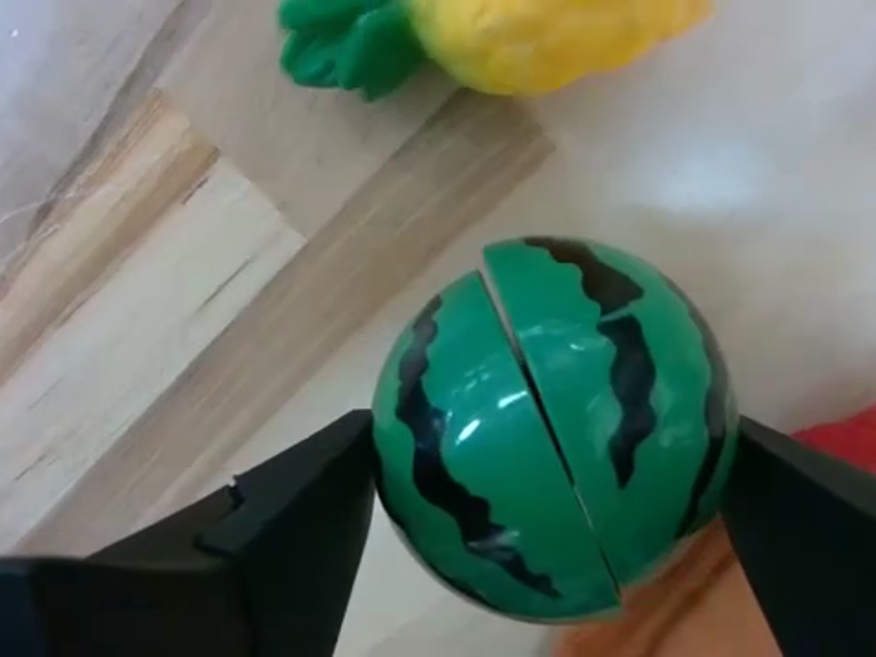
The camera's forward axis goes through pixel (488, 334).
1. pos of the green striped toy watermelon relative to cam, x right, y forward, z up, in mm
(9, 77, -11)
